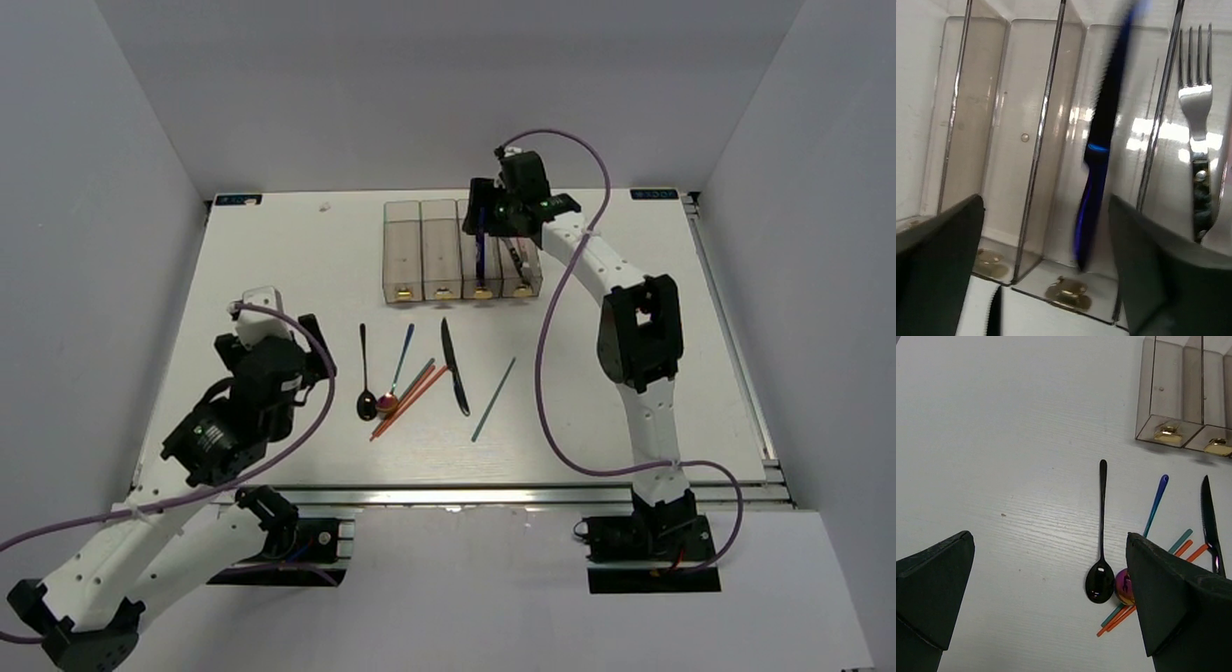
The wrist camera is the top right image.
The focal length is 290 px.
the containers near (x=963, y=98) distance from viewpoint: 24.2 cm
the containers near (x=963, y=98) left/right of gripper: left
